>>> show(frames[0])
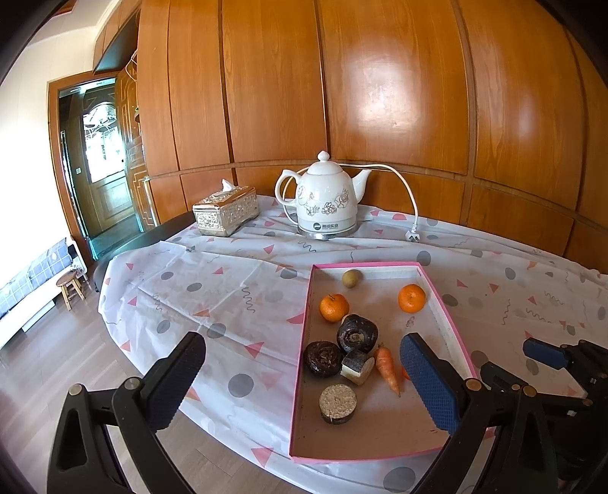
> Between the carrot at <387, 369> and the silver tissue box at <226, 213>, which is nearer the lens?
the carrot
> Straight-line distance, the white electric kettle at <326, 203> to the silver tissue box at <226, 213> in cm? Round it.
27 centimetres
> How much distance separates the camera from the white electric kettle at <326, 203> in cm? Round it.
50 centimetres
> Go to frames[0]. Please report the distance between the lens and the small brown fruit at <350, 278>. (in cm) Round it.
37 centimetres
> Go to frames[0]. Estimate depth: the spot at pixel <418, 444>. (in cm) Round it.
15 centimetres
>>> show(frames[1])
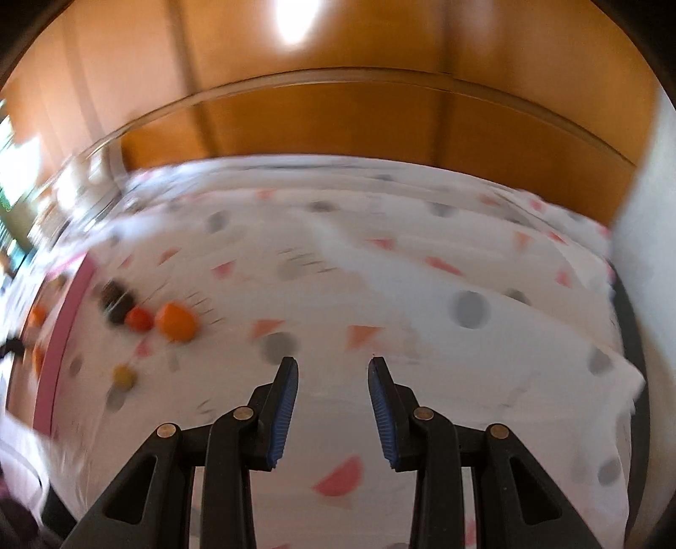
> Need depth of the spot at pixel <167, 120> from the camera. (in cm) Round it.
34 centimetres
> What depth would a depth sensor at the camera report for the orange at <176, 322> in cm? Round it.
20 centimetres
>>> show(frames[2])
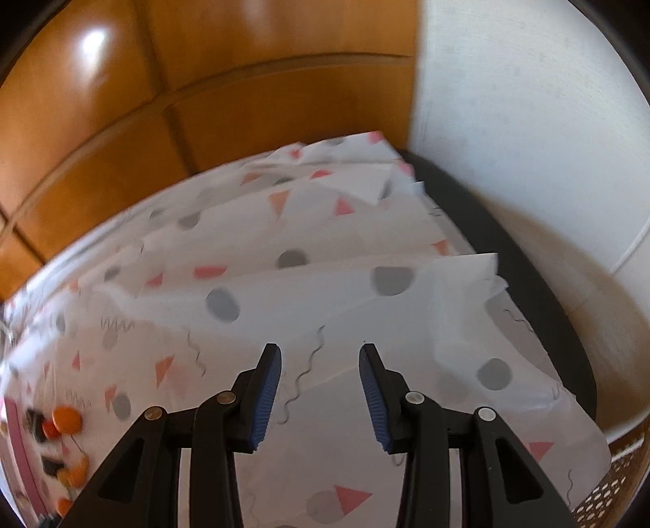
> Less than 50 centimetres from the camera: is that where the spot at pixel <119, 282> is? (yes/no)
yes
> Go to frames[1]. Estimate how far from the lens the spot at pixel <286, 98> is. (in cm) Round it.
30 centimetres
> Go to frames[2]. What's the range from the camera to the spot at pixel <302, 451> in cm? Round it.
16 centimetres
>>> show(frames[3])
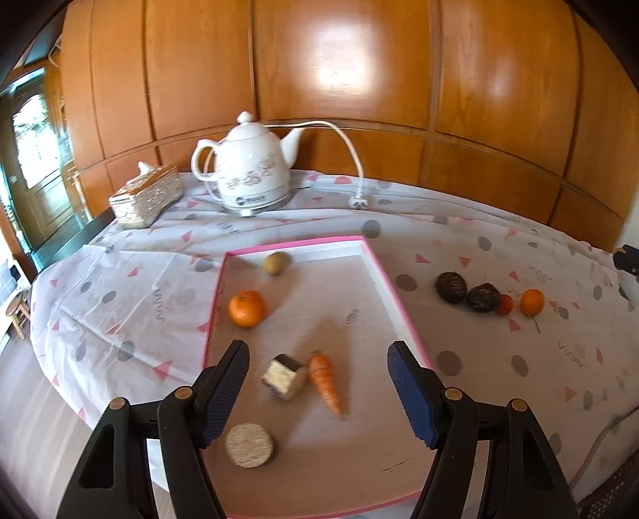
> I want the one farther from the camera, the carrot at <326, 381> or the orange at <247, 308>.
the orange
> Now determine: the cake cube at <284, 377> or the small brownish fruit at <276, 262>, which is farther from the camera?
the small brownish fruit
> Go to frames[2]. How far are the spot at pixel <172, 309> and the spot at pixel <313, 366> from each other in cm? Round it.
14 centimetres
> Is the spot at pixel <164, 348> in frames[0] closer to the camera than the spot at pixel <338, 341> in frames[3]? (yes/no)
no
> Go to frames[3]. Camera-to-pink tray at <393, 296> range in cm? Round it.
25 centimetres
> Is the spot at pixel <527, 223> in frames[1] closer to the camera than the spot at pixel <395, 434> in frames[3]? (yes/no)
no
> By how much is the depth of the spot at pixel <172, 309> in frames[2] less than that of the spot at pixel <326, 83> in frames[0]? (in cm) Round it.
28 centimetres
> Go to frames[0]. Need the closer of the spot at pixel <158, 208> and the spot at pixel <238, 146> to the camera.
the spot at pixel <238, 146>
